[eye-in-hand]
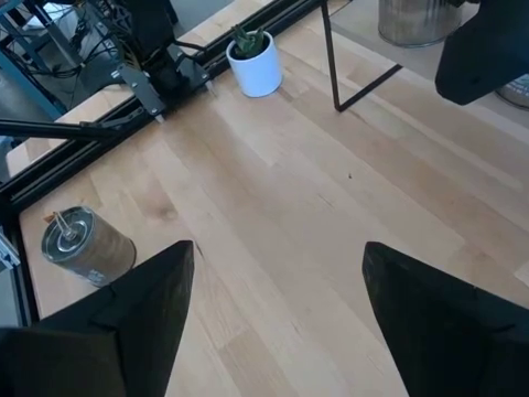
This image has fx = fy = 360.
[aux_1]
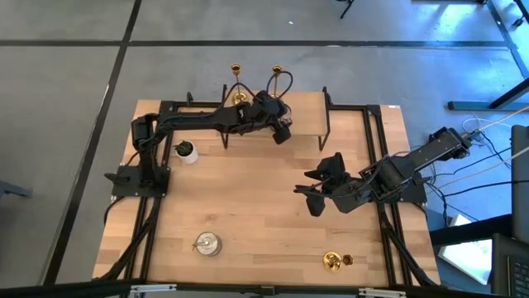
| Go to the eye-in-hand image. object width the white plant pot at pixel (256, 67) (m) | 0.074 |
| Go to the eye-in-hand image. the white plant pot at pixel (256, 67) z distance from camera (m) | 0.543 |
